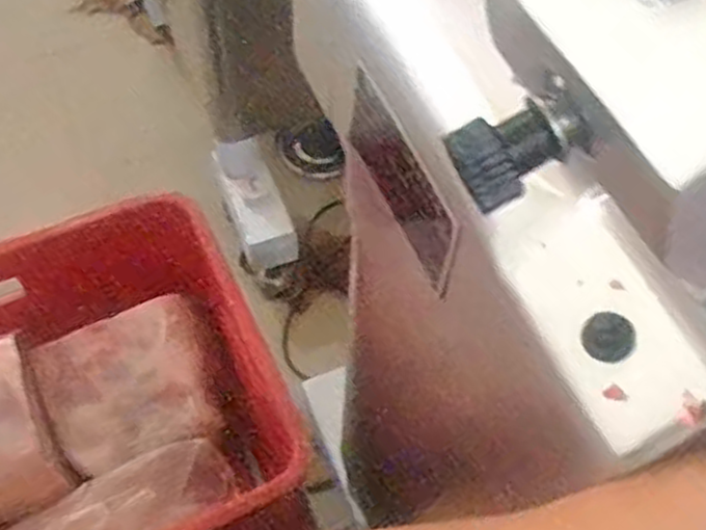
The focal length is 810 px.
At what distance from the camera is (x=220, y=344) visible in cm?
86.4

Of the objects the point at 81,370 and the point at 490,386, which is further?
the point at 81,370

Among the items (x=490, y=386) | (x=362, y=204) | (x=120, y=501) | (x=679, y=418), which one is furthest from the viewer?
(x=120, y=501)

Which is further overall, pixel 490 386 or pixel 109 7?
pixel 109 7

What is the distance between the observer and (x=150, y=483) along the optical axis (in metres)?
0.83

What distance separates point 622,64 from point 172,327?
757 mm

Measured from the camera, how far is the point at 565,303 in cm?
34.2

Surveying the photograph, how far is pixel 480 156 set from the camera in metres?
0.19

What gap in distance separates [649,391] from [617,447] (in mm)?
26

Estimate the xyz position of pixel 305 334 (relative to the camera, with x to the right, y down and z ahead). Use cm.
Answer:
(-8.4, 12.2, 142.8)

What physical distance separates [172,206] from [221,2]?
0.46 meters

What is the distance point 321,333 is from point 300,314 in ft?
0.16

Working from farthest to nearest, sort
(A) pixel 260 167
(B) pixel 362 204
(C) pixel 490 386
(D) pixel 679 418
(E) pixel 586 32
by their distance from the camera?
(A) pixel 260 167
(C) pixel 490 386
(B) pixel 362 204
(D) pixel 679 418
(E) pixel 586 32

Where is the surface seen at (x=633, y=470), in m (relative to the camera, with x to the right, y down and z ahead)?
(0.110, 0.080, 0.320)

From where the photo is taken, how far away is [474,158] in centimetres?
18.6

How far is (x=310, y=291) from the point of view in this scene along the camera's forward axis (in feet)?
4.72

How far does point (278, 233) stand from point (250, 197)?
0.255 feet

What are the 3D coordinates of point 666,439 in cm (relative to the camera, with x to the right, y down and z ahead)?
(12.0, 6.7, 31.3)

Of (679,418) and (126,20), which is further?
(126,20)

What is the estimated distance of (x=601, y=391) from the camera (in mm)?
328

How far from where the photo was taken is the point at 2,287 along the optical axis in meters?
0.87

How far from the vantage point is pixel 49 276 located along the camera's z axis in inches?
34.53

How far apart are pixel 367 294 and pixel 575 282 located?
0.37 metres
